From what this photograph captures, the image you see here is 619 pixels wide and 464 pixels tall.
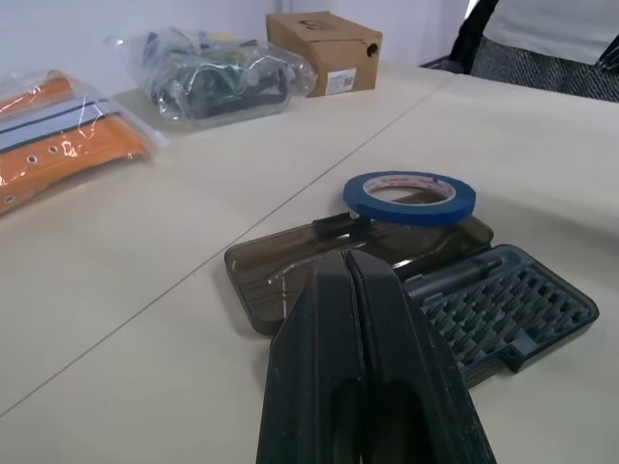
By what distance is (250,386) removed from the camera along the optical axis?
205mm

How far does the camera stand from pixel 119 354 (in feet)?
0.722

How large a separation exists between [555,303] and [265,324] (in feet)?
0.596

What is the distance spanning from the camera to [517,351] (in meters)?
0.210

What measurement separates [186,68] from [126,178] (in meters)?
0.158

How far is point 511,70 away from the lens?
80.0 centimetres

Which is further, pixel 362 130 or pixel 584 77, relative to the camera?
pixel 584 77

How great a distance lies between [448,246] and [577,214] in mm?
156

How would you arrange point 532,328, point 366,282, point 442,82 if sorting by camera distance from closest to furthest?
point 366,282
point 532,328
point 442,82

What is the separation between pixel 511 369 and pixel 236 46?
0.471 meters

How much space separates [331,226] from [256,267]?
7.3 cm

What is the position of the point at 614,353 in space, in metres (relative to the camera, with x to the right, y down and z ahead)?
(0.184, 0.072, 0.225)

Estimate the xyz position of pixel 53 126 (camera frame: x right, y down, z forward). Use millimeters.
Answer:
(-232, -99, 342)

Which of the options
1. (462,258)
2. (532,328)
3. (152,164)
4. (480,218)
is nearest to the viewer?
(532,328)

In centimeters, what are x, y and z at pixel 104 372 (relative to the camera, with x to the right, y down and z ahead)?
(-11.4, 7.8, 21.0)

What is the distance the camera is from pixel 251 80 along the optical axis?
48.9cm

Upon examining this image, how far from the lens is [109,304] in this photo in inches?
9.82

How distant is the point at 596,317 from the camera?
0.230 meters

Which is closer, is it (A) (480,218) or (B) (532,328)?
(B) (532,328)

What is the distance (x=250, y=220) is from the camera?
1.066 ft

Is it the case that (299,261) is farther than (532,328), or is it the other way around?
(299,261)

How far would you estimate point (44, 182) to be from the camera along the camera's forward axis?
1.089 feet

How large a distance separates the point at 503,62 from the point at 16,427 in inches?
37.84
